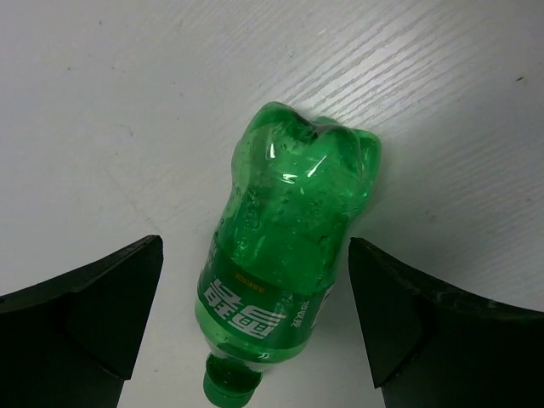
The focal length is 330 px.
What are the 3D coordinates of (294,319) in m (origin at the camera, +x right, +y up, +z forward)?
(0.012, -0.047, 0.141)

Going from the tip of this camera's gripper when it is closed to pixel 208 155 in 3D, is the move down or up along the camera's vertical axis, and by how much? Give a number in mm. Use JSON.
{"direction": "up", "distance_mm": 47}

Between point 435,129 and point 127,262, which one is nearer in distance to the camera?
point 127,262

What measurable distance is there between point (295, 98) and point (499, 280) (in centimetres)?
13.5

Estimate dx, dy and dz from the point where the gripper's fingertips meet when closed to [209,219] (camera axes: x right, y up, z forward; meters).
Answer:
(-0.029, 0.009, 0.054)

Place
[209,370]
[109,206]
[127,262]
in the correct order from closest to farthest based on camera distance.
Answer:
[127,262] → [209,370] → [109,206]

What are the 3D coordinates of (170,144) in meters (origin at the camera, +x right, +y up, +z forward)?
(-0.058, 0.038, 0.202)

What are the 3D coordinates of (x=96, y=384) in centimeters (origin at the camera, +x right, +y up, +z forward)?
(-4.9, -5.1, 9.5)

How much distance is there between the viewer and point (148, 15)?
19.1 cm

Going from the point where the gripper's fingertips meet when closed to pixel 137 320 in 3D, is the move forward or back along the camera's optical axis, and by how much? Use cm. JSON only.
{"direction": "back", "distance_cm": 2.6}

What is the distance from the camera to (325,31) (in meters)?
0.163

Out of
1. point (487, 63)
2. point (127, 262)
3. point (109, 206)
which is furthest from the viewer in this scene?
point (109, 206)

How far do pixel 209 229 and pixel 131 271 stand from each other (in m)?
0.089

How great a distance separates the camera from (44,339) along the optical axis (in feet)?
0.242

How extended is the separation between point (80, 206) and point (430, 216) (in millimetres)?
225

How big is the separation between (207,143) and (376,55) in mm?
100

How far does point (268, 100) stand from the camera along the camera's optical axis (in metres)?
0.178

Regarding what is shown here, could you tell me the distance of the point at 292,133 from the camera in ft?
0.407

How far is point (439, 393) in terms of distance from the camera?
7.2 centimetres

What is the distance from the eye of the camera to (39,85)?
0.226 m

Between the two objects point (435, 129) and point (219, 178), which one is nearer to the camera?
point (435, 129)

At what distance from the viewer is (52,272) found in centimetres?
25.8

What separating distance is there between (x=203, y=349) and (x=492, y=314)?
200 millimetres

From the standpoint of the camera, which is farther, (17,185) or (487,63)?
(17,185)

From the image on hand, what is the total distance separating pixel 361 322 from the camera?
0.418 ft

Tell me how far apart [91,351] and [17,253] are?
23.2 centimetres

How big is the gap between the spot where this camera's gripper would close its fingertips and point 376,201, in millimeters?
69
